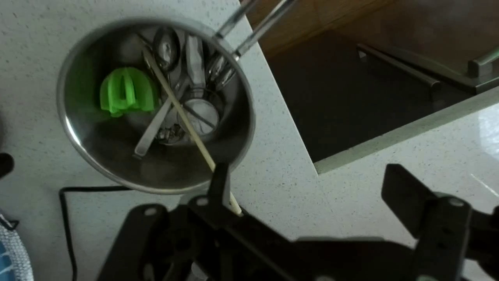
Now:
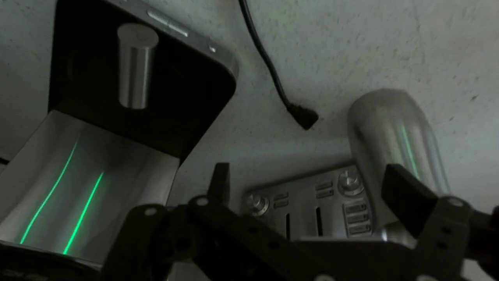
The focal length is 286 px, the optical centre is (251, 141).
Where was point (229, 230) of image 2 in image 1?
on the gripper
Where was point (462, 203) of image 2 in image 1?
on the gripper
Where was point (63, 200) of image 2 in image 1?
out of view
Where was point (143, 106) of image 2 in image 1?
out of view
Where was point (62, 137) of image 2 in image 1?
out of view
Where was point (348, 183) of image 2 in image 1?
out of view
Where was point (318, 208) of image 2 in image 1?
out of view
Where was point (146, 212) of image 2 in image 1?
on the gripper
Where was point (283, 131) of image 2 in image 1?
out of view
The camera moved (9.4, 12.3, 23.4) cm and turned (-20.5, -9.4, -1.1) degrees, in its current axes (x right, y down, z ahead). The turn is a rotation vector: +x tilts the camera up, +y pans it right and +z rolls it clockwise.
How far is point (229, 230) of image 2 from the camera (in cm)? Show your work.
Match in image 1: it moves with the camera, so can't triangulate
Depth by eye ≈ 9.0 cm
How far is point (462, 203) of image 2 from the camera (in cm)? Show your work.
Match in image 1: it moves with the camera, so can't triangulate
Depth by eye ≈ 11.4 cm
